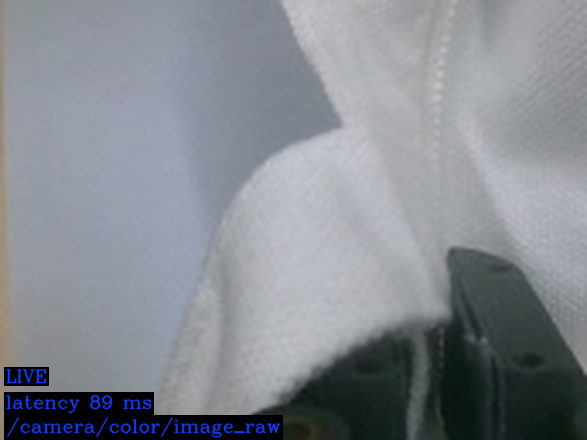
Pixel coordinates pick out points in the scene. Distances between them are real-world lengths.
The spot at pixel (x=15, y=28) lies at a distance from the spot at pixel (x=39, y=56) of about 1.3 cm.
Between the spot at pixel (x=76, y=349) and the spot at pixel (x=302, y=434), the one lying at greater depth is the spot at pixel (x=76, y=349).
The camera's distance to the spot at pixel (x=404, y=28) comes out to 12.5 cm.
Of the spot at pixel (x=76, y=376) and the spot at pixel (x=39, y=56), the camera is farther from the spot at pixel (x=39, y=56).
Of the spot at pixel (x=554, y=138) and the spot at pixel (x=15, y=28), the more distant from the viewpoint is the spot at pixel (x=15, y=28).
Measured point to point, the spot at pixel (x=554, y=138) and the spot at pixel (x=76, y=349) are 11.4 cm apart.
